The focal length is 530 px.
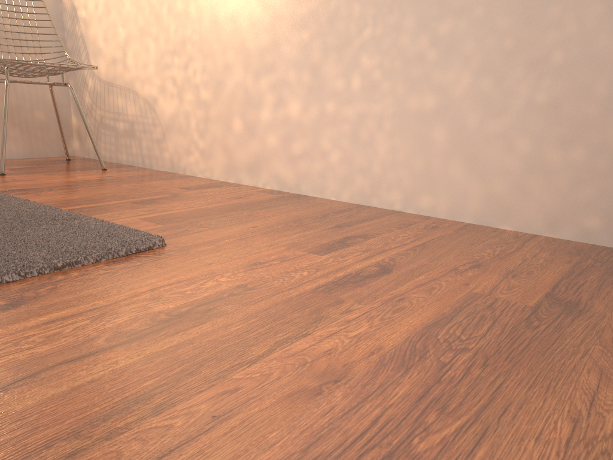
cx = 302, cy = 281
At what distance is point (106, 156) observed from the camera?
288 centimetres

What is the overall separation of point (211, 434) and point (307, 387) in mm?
155

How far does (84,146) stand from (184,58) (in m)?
0.96

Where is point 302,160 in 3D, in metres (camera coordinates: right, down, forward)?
(0.00, -0.48, 2.12)

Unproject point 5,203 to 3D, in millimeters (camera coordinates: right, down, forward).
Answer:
(-908, -238, 1613)

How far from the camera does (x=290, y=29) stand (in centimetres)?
202

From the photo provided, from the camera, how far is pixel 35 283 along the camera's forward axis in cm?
102

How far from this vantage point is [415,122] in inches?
71.2

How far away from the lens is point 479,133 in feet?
5.56

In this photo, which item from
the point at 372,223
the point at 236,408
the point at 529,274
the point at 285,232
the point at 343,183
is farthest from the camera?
the point at 343,183

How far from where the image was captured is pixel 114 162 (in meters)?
2.85

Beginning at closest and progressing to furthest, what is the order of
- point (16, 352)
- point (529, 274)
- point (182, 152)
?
1. point (16, 352)
2. point (529, 274)
3. point (182, 152)

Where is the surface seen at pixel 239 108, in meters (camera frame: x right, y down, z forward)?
(-0.27, -0.74, 2.25)

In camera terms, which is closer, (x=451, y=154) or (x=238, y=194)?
(x=451, y=154)

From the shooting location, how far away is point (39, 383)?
673mm

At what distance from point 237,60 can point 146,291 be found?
1.52 meters

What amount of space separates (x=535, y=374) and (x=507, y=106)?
1.13 meters

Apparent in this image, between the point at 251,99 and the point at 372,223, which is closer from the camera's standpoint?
the point at 372,223

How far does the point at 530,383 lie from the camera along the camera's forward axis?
737mm

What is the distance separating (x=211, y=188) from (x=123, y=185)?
35 centimetres

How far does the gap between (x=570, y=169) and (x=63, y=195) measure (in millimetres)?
1676

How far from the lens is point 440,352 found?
32.2 inches

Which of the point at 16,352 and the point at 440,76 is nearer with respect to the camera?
the point at 16,352
